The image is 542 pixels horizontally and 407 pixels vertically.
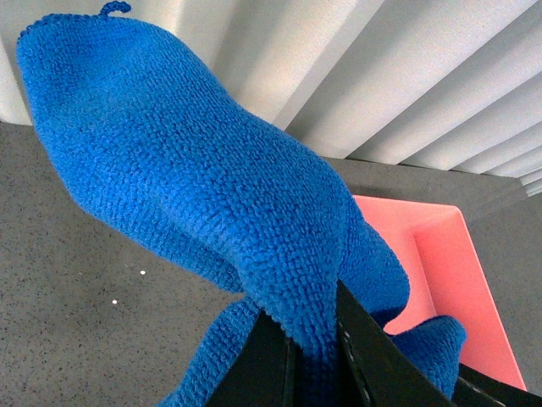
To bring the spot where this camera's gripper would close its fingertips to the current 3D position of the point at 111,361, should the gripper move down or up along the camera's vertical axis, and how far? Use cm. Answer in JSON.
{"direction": "down", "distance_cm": 14.6}

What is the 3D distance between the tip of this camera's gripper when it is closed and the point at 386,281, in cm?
5.3

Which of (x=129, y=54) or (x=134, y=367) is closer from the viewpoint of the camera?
(x=129, y=54)

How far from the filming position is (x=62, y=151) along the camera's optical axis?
104 millimetres

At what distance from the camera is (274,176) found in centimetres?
9.2

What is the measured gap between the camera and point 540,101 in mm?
631

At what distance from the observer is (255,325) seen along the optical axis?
0.071 meters

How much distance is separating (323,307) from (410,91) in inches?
19.91

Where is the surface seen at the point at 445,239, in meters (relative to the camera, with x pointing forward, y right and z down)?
(0.610, 0.318, 0.056)

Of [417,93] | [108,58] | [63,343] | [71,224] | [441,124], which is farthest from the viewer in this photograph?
[441,124]

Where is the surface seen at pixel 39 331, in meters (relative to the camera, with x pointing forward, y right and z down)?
(0.347, -0.240, 0.128)

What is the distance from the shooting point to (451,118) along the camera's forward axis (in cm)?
61.3

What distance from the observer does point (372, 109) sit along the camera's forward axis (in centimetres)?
53.4

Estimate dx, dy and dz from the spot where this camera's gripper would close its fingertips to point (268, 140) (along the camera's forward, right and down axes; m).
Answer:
(0.005, -0.011, -0.040)

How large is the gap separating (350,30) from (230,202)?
0.366 metres

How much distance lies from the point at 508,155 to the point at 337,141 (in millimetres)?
557

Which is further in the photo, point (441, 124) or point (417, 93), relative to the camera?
point (441, 124)

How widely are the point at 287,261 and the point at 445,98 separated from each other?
1.961ft

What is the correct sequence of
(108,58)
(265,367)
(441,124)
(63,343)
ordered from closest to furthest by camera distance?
(265,367) → (108,58) → (63,343) → (441,124)

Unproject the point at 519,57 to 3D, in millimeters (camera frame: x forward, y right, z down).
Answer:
(495, 368, -223)

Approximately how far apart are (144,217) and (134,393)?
34.3 cm

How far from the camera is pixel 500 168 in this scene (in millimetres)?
939

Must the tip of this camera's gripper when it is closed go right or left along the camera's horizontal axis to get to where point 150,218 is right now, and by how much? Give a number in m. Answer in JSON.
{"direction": "left", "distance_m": 0.045}

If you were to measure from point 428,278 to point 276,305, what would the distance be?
0.636 metres

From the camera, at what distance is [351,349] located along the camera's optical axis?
6.6 cm

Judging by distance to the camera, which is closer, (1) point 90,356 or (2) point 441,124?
(1) point 90,356

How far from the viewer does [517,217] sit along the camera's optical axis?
3.056 ft
